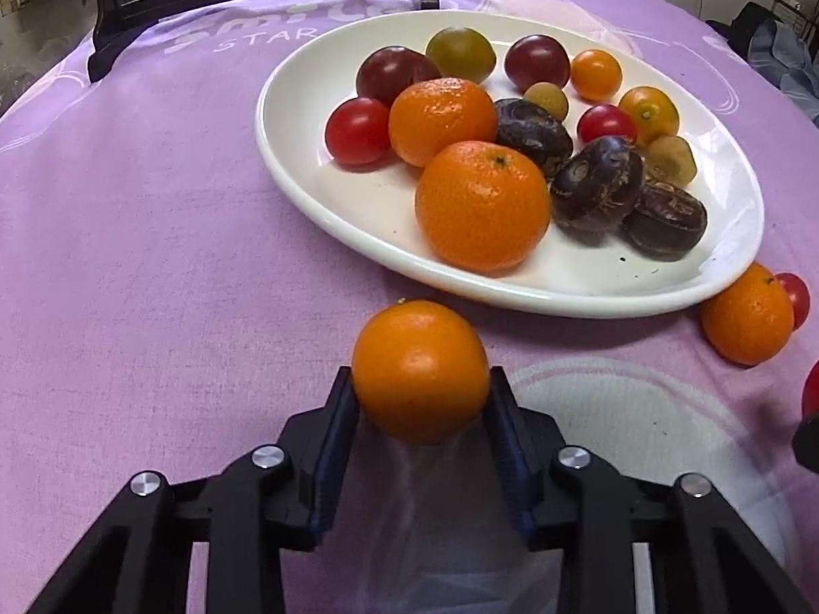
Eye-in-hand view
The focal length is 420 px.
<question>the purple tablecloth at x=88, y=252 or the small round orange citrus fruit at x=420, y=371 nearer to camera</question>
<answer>The small round orange citrus fruit.</answer>
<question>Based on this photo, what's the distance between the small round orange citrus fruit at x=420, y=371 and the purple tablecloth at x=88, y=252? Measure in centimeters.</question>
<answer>17.1 cm.</answer>
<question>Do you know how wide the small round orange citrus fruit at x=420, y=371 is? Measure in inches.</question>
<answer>1.4 in.</answer>
